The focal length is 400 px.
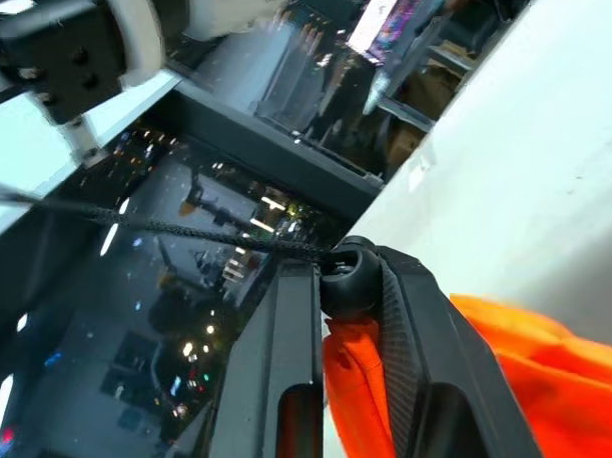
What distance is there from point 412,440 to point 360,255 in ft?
0.142

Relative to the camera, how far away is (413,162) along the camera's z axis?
57.7cm

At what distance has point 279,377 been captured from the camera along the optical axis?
0.062 m

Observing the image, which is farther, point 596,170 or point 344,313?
point 596,170

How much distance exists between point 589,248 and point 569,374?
0.162 meters

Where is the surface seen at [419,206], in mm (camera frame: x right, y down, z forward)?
(136, -27, 477)

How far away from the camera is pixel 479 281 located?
294mm

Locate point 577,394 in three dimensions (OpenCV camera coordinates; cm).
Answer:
(6.1, 3.7, 8.7)

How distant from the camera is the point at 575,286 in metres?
0.214

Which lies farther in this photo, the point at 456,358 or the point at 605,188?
the point at 605,188

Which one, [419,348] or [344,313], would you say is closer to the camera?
[419,348]

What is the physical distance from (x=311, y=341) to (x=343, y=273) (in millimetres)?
31

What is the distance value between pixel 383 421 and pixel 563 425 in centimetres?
4.3

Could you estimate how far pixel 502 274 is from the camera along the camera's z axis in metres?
0.274

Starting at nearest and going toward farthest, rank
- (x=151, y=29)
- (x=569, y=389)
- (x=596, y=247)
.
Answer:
(x=569, y=389) < (x=151, y=29) < (x=596, y=247)

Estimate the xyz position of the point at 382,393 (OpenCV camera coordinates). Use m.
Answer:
(0.017, 0.036, 0.086)

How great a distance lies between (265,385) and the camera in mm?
62

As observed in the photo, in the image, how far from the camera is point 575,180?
25.1 cm

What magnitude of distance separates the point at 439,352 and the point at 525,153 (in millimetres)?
305

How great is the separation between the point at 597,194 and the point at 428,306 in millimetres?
218

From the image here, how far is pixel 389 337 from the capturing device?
0.080 metres

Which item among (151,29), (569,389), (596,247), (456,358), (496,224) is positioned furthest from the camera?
(496,224)

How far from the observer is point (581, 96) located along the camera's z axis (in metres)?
0.283
